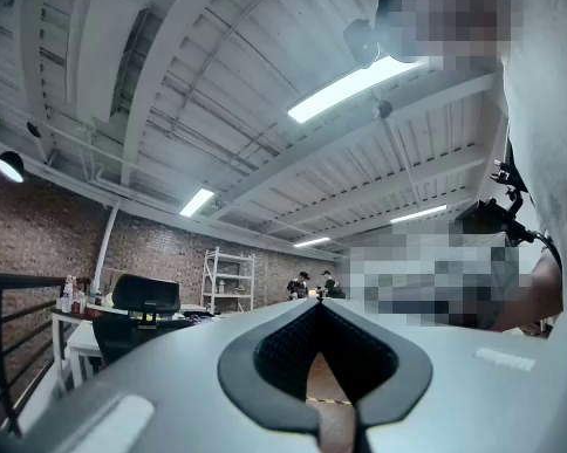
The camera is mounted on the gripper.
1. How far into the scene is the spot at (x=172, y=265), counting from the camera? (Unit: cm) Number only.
362.5
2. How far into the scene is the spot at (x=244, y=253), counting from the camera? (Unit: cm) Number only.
503.1
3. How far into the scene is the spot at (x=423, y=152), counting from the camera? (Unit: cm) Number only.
212.8
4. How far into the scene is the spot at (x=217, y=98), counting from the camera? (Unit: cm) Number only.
169.1
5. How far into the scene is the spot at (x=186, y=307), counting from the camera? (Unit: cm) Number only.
327.9
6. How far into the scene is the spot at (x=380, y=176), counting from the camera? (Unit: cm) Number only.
282.9
